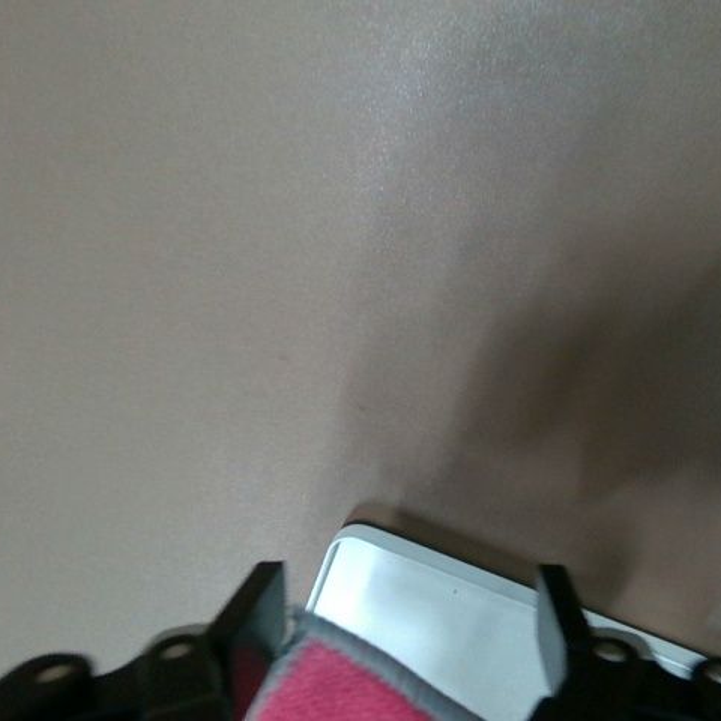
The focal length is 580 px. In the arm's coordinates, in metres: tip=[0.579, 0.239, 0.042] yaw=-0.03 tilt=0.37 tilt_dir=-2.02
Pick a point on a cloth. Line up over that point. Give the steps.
Cloth: at (337, 685)
Where the gripper would land: (411, 587)
Gap right in the image ≈ -0.009 m
Gap up in the image ≈ 0.004 m
Image right, in the arm's axes = (cos(yaw), sin(yaw)) = (cos(-0.03), sin(-0.03)) = (1.000, -0.030)
Image up, in the arm's axes = (-sin(yaw), cos(yaw)) = (0.030, 1.000)
Move = gap right · image right + gap up · image up = -0.009 · (1.000, -0.030) + 0.004 · (0.030, 1.000) = (-0.009, 0.004) m
Target = tip + move = (0.579, 0.239) + (-0.009, 0.004) = (0.570, 0.243) m
Length of the move = √((-0.009)² + 0.004²) = 0.010 m
Lined up to begin with (within 0.02 m)? 0.010 < 0.02, so yes
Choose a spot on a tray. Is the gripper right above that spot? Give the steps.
Tray: at (443, 603)
Where the gripper would land: (411, 587)
Gap right in the image ≈ 0.002 m
Gap up in the image ≈ -0.052 m
Image right, in the arm's axes = (cos(yaw), sin(yaw)) = (cos(-0.03), sin(-0.03)) = (1.000, -0.030)
Image up, in the arm's axes = (-sin(yaw), cos(yaw)) = (0.030, 1.000)
Move = gap right · image right + gap up · image up = 0.002 · (1.000, -0.030) + (-0.052) · (0.030, 1.000) = (0.000, -0.052) m
Target = tip + move = (0.579, 0.239) + (0.000, -0.052) = (0.579, 0.187) m
Length of the move = √(0.000² + (-0.052)²) = 0.052 m
Lined up (within 0.02 m)? 0.052 ≥ 0.02, so no
